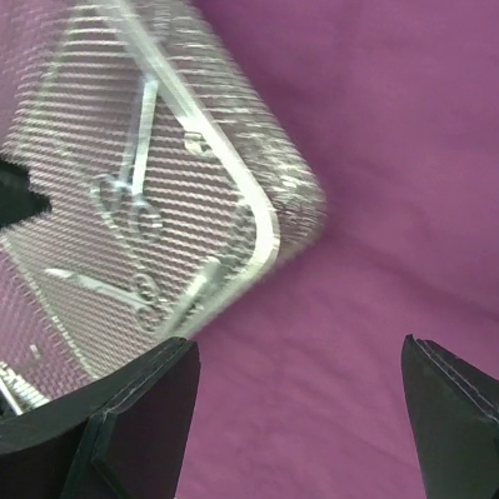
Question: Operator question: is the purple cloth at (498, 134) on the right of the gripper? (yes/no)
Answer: yes

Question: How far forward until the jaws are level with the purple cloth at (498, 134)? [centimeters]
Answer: 10.6

